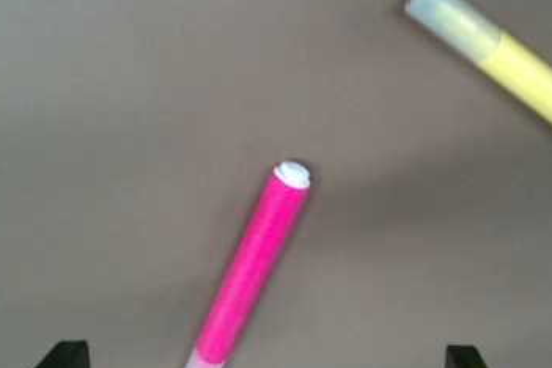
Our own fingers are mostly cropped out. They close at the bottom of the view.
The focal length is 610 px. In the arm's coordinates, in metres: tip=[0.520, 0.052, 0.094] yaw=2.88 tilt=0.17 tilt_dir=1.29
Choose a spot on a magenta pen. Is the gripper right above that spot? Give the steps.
Magenta pen: at (287, 187)
Where the gripper would land: (285, 221)
Error right in the picture ≈ 0.001 m
Error up in the picture ≈ 0.015 m
Picture right, in the arm's axes = (cos(yaw), sin(yaw)) = (cos(2.88), sin(2.88)) = (-0.966, 0.259)
Picture up, in the arm's axes = (-sin(yaw), cos(yaw)) = (-0.259, -0.966)
Move = error right × picture right + error up × picture up = 0.001 × (-0.966, 0.259) + 0.015 × (-0.259, -0.966) = (-0.005, -0.014) m
Goal = tip + move = (0.520, 0.052) + (-0.005, -0.014) = (0.515, 0.038) m
Length of the move = √((-0.005)² + (-0.014)²) = 0.015 m
Lined up (within 0.02 m)? 0.015 < 0.02, so yes
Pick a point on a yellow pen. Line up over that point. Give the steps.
Yellow pen: at (433, 7)
Where the gripper would land: (285, 221)
Error right in the picture ≈ 0.057 m
Error up in the picture ≈ 0.086 m
Picture right, in the arm's axes = (cos(yaw), sin(yaw)) = (cos(2.88), sin(2.88)) = (-0.966, 0.259)
Picture up, in the arm's axes = (-sin(yaw), cos(yaw)) = (-0.259, -0.966)
Move = error right × picture right + error up × picture up = 0.057 × (-0.966, 0.259) + 0.086 × (-0.259, -0.966) = (-0.077, -0.068) m
Goal = tip + move = (0.520, 0.052) + (-0.077, -0.068) = (0.443, -0.016) m
Length of the move = √((-0.077)² + (-0.068)²) = 0.103 m
Lined up before moving (within 0.02 m)? 0.103 ≥ 0.02, so no
